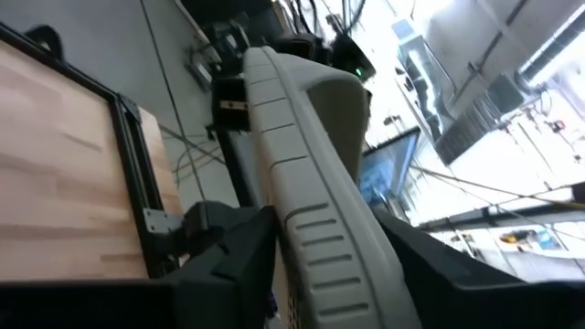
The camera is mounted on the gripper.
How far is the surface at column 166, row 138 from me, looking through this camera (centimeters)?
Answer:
Approx. 280.0cm.
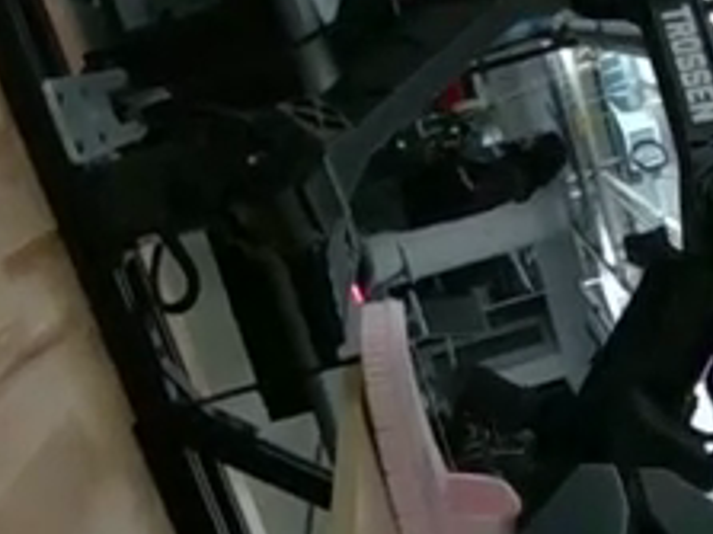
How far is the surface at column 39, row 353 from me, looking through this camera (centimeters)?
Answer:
Approx. 57.7cm.
